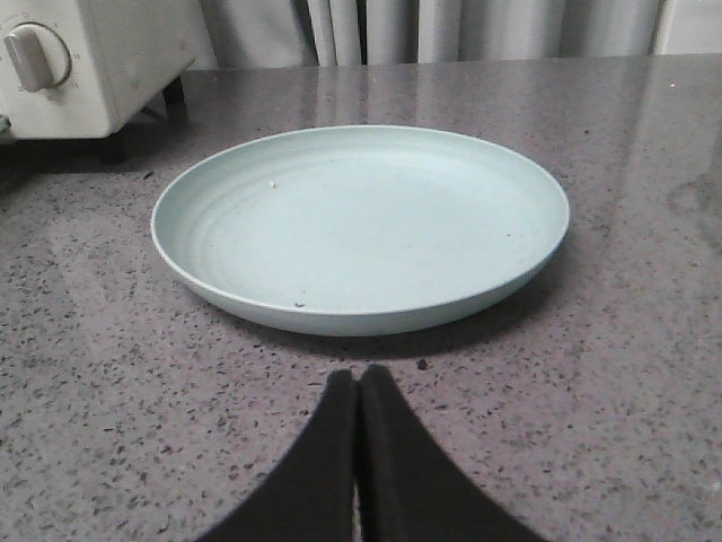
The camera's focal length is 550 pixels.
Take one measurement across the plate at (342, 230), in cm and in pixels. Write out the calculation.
Real size ≈ 18.2 cm
Edges: (151, 230), (565, 230)
Size in the image = 565 - 151 = 414 px
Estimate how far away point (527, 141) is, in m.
0.403
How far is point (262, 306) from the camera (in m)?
0.196
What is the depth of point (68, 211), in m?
0.326
